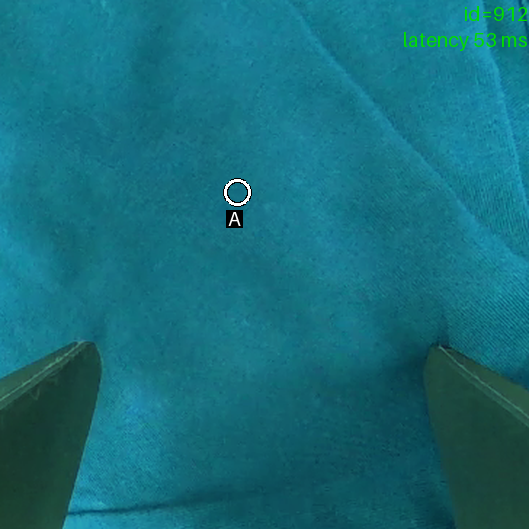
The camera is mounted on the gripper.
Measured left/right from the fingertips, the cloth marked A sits 5 mm left.
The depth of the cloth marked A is 142 mm.
